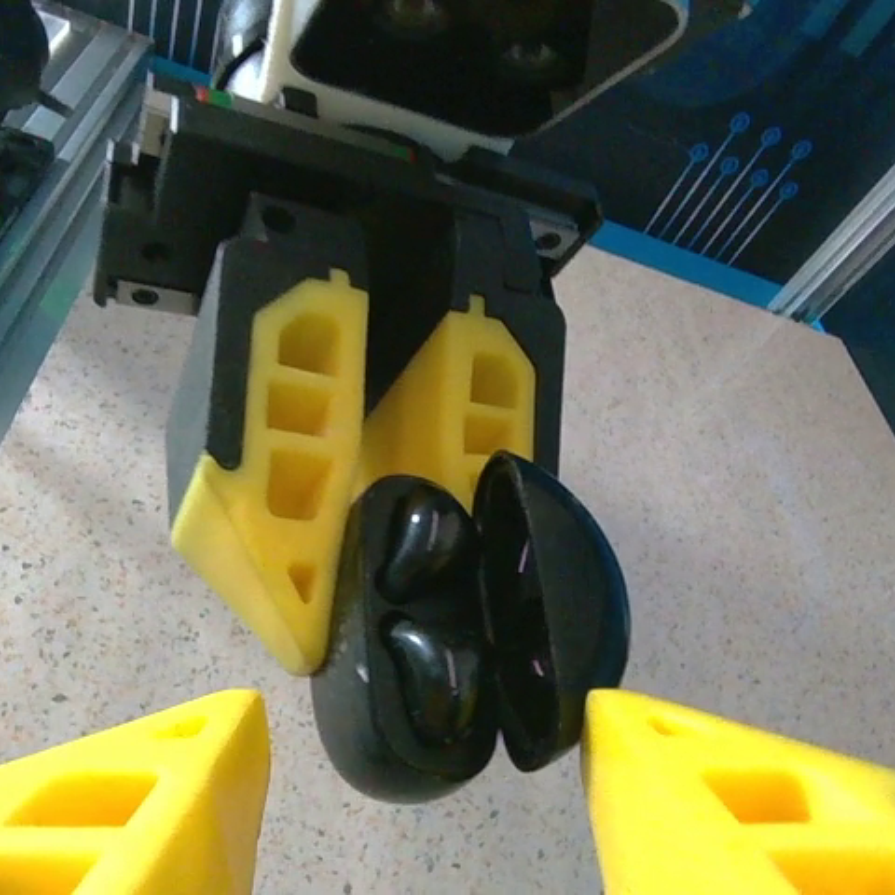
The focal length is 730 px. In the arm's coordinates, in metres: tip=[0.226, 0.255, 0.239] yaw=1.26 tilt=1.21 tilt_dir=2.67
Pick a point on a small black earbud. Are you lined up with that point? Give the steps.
Small black earbud: at (440, 662)
Where the gripper would land if lowered straight down: (408, 740)
Offset right in the picture ≈ 0.003 m
Offset up in the picture ≈ 0.008 m
Picture right, in the arm's axes = (cos(yaw), sin(yaw)) = (cos(1.26), sin(1.26)) = (0.306, 0.952)
Picture up, in the arm's axes = (-sin(yaw), cos(yaw)) = (-0.952, 0.306)
Move = offset right * picture right + offset up * picture up = 0.003 * (0.306, 0.952) + 0.008 * (-0.952, 0.306) = (-0.007, 0.005) m
Target = tip + move = (0.226, 0.255) + (-0.007, 0.005) = (0.219, 0.260) m
Distance to move = sqrt((-0.007)^2 + 0.005^2) = 0.009 m
Lined up (within 0.02 m)? 0.009 < 0.02, so yes
